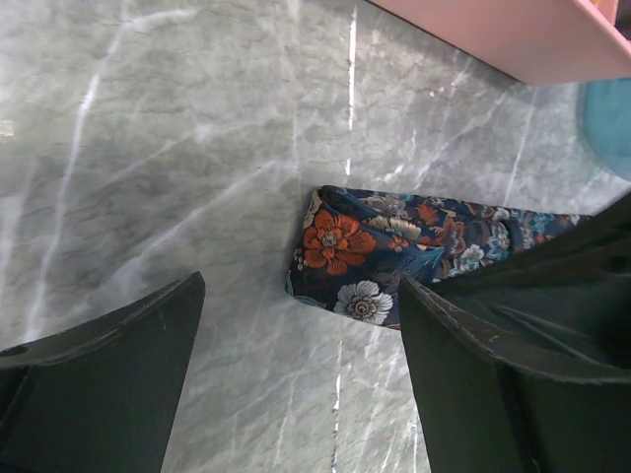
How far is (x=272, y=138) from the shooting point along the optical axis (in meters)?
0.180

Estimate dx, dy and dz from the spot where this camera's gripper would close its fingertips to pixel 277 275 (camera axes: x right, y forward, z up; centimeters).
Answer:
(-1.2, 4.3, 0.0)

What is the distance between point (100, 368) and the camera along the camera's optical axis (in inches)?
3.13

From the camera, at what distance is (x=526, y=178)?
33.7cm

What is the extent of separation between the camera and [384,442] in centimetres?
26.3

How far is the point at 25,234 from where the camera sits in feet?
0.422

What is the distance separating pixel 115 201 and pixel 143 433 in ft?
0.275

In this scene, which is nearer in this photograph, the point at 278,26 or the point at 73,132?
the point at 73,132

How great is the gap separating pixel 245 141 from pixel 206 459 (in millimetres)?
150

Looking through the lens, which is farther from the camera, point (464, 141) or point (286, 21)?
point (464, 141)

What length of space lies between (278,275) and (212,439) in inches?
3.30

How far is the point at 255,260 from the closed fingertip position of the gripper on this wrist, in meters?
0.041

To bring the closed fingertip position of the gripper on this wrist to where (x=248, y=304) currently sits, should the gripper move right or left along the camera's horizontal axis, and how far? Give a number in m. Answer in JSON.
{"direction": "left", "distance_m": 0.025}

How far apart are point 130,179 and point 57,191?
24mm

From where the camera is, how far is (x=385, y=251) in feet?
0.565

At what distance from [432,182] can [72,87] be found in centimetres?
20.5

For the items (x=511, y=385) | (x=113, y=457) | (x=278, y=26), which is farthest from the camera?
(x=278, y=26)

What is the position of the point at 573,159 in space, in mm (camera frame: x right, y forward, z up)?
(265, 391, 82)

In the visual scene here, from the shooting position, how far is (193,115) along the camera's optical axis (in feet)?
0.515

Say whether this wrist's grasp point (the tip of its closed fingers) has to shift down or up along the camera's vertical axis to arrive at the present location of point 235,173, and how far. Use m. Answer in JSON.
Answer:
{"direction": "up", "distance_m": 0.047}

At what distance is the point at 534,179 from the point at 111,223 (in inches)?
13.57

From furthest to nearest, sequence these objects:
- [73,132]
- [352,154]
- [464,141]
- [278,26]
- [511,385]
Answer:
[464,141] → [352,154] → [278,26] → [73,132] → [511,385]

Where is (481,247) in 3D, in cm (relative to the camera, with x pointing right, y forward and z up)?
(12.0, 27.6, -0.6)

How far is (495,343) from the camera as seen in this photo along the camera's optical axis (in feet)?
0.278

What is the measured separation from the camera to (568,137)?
0.377 meters

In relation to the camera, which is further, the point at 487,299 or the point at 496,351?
the point at 487,299

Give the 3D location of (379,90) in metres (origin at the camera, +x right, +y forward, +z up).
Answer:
(0.037, 0.216, 0.084)
